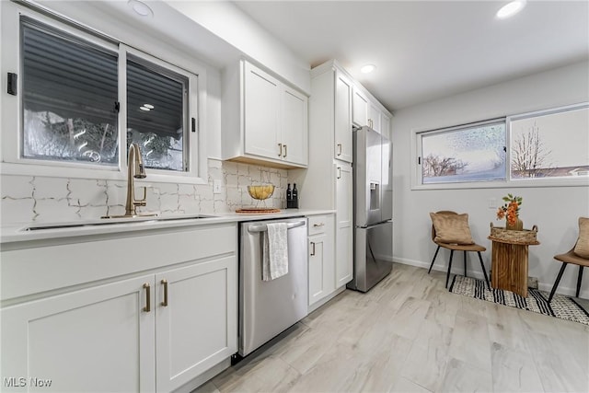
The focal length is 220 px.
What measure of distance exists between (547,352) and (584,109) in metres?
2.70

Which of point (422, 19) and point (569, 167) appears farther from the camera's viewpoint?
point (569, 167)

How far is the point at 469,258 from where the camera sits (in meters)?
2.99

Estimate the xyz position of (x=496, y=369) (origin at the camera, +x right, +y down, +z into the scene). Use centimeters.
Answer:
(126, 108, 136)

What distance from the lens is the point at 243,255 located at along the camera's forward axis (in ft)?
4.50

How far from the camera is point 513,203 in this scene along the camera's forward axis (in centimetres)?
236

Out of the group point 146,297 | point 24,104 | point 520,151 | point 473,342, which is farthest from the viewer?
point 520,151

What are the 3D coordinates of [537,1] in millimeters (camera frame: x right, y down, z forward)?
(1826, -1464, 1644)

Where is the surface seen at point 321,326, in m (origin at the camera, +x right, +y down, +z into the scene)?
(0.23, 1.10, 1.85)

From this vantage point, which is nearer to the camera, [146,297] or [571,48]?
[146,297]

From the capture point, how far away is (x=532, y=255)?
8.54ft

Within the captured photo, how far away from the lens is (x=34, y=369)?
754 millimetres

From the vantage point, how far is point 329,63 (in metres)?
2.28

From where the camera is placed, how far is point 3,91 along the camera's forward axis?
3.61 ft

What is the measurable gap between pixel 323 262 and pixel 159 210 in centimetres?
147

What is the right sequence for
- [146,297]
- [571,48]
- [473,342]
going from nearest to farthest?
[146,297]
[473,342]
[571,48]

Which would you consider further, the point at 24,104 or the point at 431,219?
the point at 431,219

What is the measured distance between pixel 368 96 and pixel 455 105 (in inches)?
52.5

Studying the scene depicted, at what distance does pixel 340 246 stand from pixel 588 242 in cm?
229

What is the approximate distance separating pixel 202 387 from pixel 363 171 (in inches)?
89.4

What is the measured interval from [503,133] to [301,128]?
2719 mm

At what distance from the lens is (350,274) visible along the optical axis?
2.50 metres

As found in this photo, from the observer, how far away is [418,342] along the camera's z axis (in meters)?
1.62
